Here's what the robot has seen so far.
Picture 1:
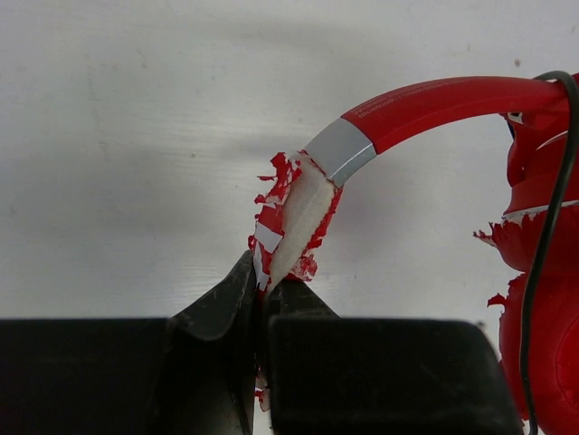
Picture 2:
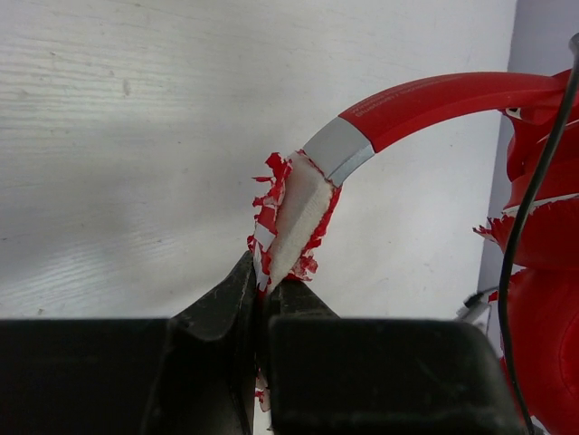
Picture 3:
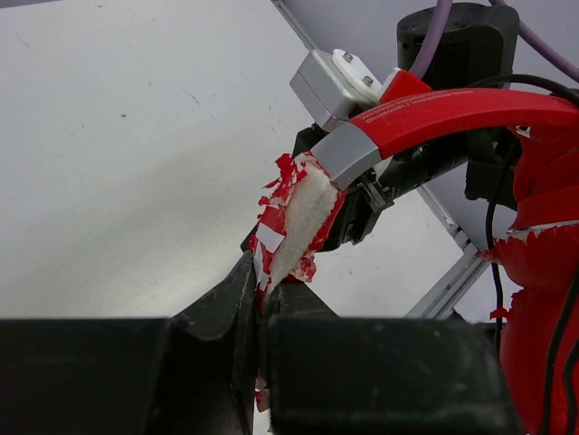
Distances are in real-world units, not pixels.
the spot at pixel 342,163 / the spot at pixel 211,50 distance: 23.4 in.
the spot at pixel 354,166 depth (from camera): 3.6 in.
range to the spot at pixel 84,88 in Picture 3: 19.5 in.
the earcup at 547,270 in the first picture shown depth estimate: 5.0 in.
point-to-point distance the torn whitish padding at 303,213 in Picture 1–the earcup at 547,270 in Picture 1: 3.9 in.
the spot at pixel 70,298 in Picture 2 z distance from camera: 7.1 in.
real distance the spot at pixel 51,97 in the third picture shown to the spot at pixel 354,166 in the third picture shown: 20.7 in.
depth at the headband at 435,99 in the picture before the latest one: 3.8 in.
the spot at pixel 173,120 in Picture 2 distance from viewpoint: 7.9 in.
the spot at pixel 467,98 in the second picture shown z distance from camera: 3.8 in.
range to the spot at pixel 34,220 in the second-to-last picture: 6.4 in.
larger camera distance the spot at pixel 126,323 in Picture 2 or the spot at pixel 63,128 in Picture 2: The spot at pixel 63,128 in Picture 2.
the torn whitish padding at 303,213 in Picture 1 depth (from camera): 3.7 in.
